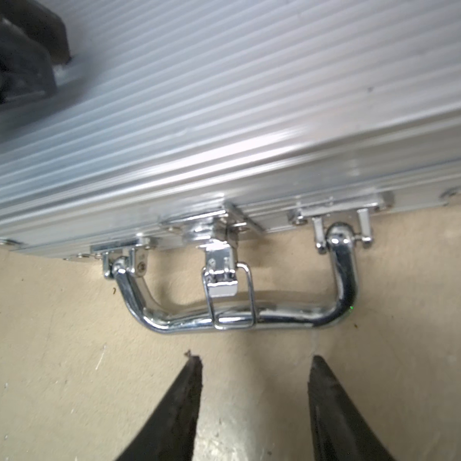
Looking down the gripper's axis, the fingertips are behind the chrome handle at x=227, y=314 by 3cm.
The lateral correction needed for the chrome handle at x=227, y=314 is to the left.
